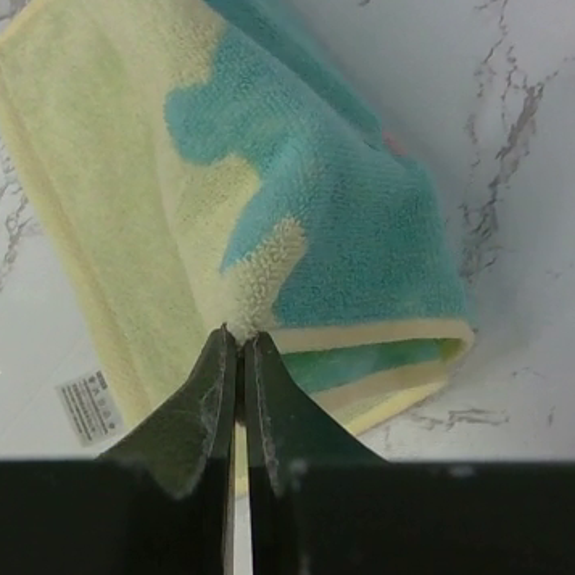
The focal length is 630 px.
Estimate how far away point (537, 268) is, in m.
0.204
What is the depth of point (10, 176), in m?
0.312
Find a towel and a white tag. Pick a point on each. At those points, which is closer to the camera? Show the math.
Towel: at (211, 179), depth ≈ 15.8 cm
White tag: at (94, 413), depth ≈ 27.7 cm
Depths: 15.8 < 27.7
Answer: towel
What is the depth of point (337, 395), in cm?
16.9
